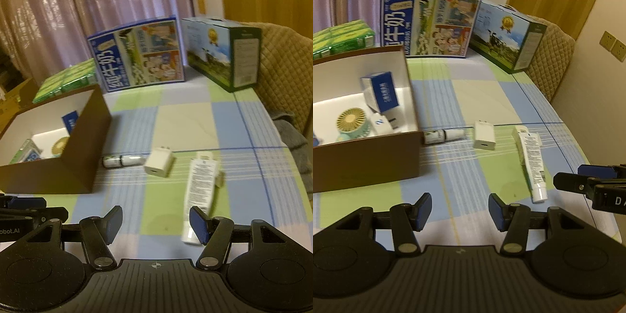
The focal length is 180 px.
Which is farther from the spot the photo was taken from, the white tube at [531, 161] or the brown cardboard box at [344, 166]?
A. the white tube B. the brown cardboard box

A.

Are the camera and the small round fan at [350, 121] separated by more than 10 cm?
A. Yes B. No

A.

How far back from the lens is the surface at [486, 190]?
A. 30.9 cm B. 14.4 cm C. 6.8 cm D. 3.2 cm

A.

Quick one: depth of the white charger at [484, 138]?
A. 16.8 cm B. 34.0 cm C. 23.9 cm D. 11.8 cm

B.

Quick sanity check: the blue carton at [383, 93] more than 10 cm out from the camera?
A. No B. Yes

B.

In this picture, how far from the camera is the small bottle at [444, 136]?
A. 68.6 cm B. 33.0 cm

B.

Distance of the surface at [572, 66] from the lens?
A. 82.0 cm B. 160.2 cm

A.

